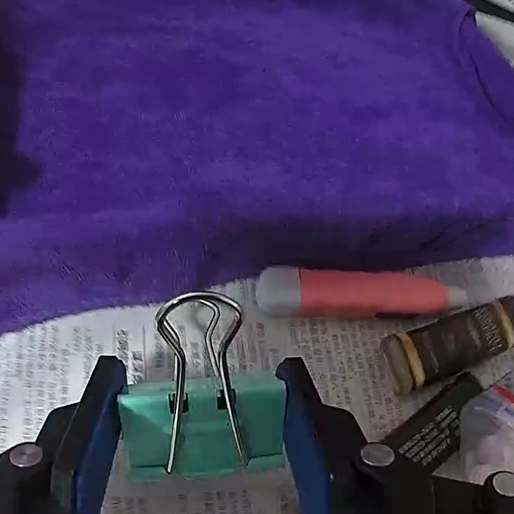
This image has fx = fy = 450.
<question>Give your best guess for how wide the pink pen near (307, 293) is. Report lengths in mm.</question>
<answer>roughly 17 mm</answer>
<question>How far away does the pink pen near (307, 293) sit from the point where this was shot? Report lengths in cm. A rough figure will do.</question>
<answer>roughly 16 cm</answer>
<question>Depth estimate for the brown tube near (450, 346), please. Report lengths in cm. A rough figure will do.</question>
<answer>roughly 15 cm</answer>
